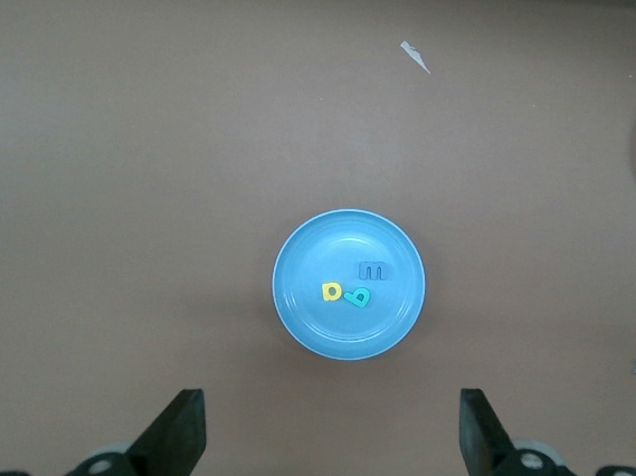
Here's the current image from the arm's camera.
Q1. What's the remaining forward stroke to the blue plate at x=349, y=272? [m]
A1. Roughly 0.415 m.

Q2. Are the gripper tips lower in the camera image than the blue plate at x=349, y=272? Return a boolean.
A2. True.

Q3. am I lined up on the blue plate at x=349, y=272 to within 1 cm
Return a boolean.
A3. False

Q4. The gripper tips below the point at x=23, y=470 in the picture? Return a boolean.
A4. False.

